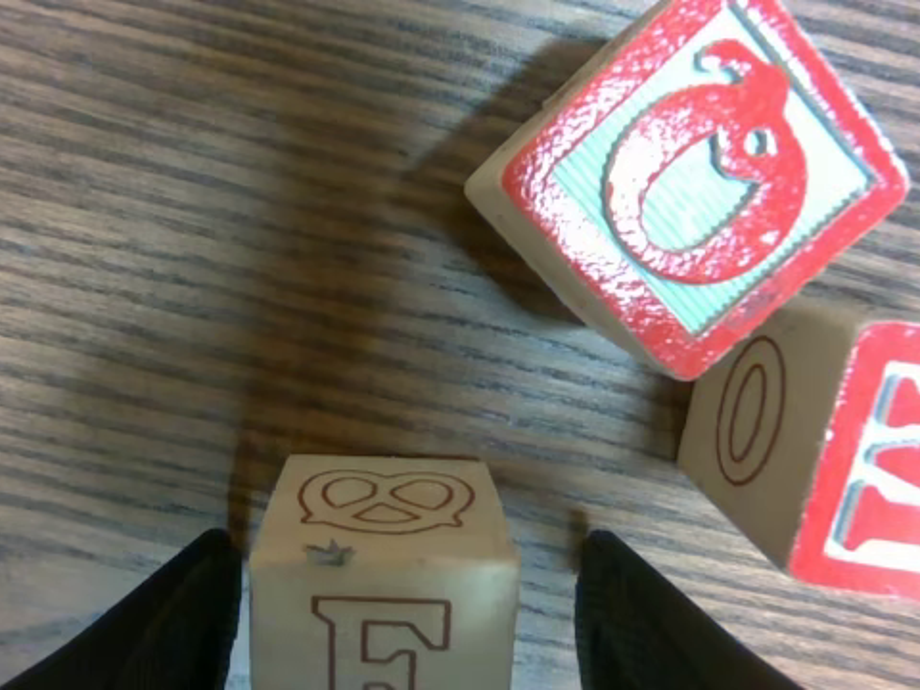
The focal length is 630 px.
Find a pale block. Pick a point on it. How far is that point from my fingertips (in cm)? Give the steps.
Where the fingertips would meet: pixel (395, 566), depth ≈ 9.5 cm
Pale block: pixel (388, 614), depth ≈ 6.8 cm
Forward = object depth - fingertip depth = 6.8 - 9.5 = -2.7 cm
Right of the fingertips ≈ -0.1 cm
Down from the fingertips ≈ -0.4 cm
Distance = √(forward² + right² + down²) = √((-2.7)² + (-0.1)² + (-0.4)²) = 2.7 cm
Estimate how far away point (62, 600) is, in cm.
10.2
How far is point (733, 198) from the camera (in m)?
0.06
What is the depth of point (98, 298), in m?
0.09
